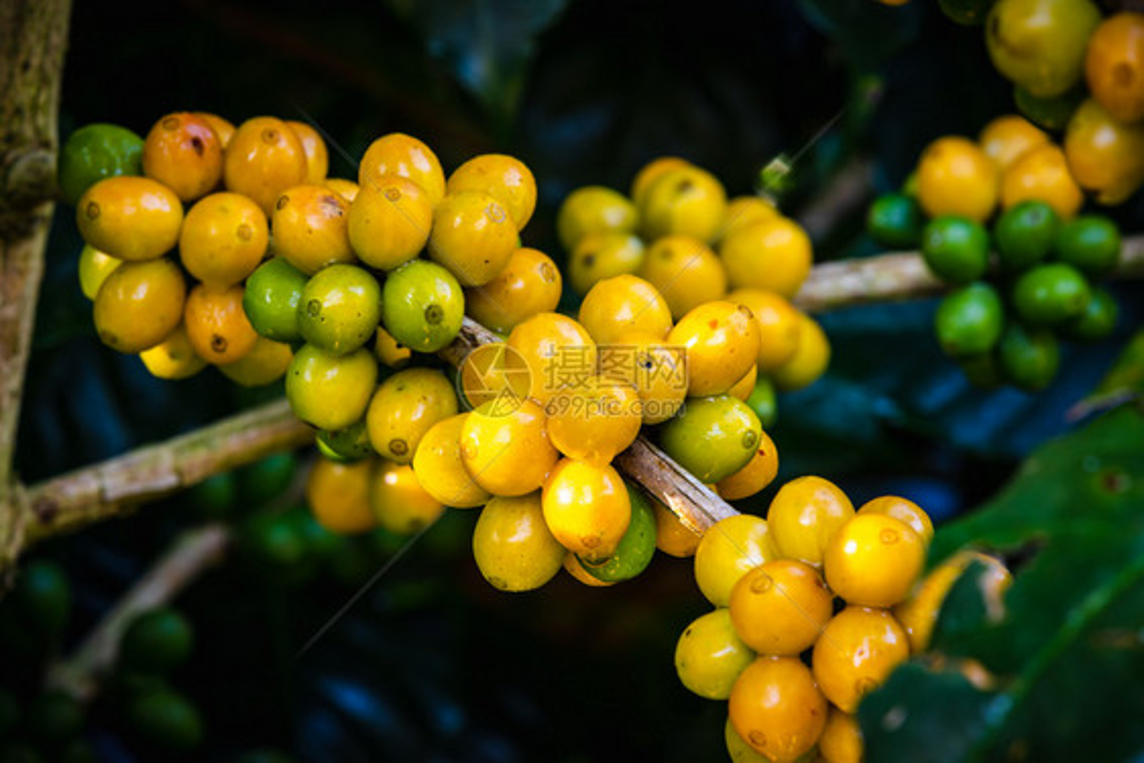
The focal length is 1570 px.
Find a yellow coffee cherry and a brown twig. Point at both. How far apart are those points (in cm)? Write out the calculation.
Yellow coffee cherry: pixel (858, 654), depth ≈ 19.5 cm
Brown twig: pixel (159, 468), depth ≈ 26.8 cm
Gap in the image plane ≈ 10.8 cm
Depth gap = 26.8 − 19.5 = 7.3 cm
Distance = √(gap in the image plane² + depth gap²) = √(10.8² + 7.3²) = 13.0 cm
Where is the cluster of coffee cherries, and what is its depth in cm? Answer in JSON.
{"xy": [1006, 251], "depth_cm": 30.1}
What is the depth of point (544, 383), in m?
0.21
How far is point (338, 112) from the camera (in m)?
0.38
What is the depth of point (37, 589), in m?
0.34
